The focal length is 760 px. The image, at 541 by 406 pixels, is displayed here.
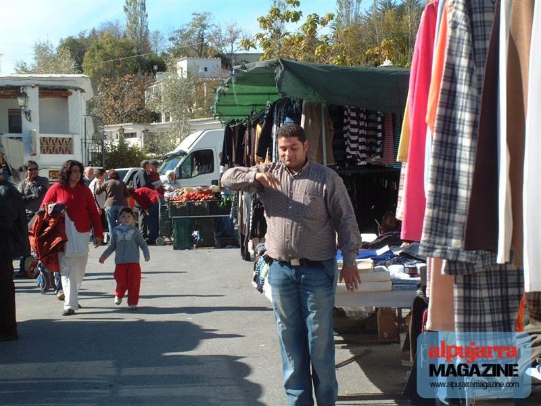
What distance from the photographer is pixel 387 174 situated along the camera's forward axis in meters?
11.4

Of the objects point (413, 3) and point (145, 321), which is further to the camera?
point (413, 3)

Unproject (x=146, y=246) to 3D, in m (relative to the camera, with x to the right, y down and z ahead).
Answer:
(-1.71, 0.60, 10.48)

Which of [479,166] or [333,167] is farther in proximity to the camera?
[333,167]

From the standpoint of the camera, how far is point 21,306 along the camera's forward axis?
10.7 m

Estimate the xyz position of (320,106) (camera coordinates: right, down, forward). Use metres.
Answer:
(0.57, -1.11, 8.76)

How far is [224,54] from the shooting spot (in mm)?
71938

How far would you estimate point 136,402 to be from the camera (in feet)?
20.2

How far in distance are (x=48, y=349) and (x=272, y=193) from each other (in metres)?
3.83

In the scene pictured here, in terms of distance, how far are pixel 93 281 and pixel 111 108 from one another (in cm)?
4591

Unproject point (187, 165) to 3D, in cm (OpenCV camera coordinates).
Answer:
(-258, -117, 2370)

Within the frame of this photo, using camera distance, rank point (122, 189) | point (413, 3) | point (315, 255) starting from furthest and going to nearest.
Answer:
point (413, 3)
point (122, 189)
point (315, 255)

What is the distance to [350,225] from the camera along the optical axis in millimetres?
5363

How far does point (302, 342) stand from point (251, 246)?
324cm

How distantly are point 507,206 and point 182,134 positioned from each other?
46.0 meters

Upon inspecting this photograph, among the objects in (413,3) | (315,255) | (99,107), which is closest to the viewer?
(315,255)

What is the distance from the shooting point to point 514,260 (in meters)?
3.04

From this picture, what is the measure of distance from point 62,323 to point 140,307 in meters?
1.37

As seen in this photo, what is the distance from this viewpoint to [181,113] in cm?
5038

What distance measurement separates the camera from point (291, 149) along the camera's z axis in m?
5.35

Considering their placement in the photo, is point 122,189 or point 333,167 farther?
point 122,189

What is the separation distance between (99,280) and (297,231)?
889 cm

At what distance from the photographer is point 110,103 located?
5725 cm
